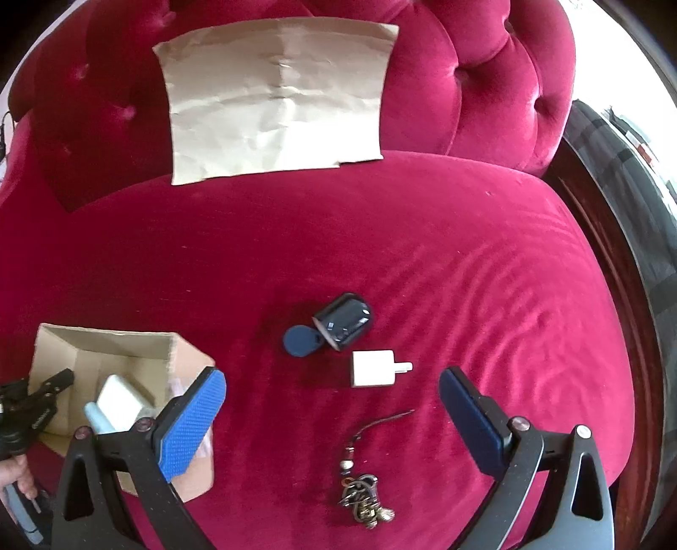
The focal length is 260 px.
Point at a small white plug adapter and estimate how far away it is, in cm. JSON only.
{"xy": [375, 368], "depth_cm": 18.2}
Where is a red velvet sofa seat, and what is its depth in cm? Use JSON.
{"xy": [466, 275], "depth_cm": 24.8}
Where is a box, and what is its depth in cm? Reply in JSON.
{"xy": [186, 364], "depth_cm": 15.8}
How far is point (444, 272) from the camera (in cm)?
24.9
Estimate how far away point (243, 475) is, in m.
0.163
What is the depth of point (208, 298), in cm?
23.1
